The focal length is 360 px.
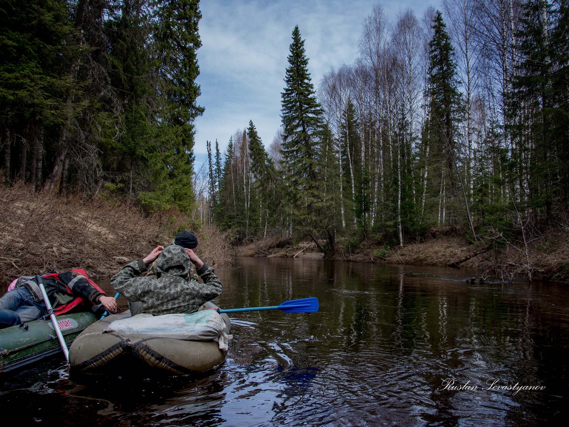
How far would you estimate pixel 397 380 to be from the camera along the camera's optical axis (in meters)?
3.77

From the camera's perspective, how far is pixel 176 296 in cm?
408

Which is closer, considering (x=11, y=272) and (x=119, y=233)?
(x=11, y=272)

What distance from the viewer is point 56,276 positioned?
203 inches

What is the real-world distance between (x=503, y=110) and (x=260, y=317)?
14.8 meters

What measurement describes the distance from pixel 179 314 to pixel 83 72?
526 inches

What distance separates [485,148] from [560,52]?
7.73 metres

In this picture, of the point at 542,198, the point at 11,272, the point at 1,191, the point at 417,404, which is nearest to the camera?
the point at 417,404

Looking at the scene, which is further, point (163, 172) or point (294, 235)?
point (294, 235)

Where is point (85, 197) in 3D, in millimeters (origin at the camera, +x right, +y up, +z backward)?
(-7667, 618, -13811)

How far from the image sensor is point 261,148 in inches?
1422

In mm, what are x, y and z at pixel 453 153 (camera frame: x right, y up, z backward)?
(8556, 3051, -18135)

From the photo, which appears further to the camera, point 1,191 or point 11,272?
point 1,191

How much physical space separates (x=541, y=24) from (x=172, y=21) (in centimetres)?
1738

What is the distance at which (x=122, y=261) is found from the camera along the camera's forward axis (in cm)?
1170

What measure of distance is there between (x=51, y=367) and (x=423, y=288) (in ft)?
30.2

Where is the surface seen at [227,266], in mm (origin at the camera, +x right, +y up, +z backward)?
(-3117, -2879, -19497)

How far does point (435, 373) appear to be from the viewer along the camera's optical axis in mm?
3955

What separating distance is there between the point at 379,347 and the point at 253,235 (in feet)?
113

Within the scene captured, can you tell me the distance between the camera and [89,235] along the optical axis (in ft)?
37.0

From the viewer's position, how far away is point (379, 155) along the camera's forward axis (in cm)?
2768

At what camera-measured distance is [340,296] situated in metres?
9.21

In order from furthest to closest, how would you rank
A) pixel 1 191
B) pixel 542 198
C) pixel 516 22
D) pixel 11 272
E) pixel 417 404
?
pixel 516 22 → pixel 542 198 → pixel 1 191 → pixel 11 272 → pixel 417 404
